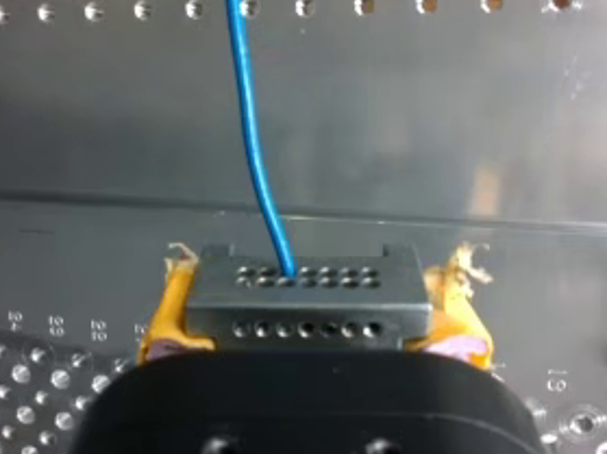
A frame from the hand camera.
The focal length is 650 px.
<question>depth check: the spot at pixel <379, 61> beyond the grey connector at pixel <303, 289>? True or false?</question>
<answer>true</answer>
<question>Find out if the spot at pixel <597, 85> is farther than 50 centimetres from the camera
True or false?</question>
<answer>false</answer>
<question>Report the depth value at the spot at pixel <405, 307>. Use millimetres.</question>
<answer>approx. 110 millimetres</answer>
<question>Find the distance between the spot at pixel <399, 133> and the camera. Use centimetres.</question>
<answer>approx. 22.2 centimetres</answer>
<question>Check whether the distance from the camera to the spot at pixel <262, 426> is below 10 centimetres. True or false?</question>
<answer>true</answer>
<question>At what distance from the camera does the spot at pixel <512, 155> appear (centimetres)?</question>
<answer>approx. 21.4 centimetres</answer>
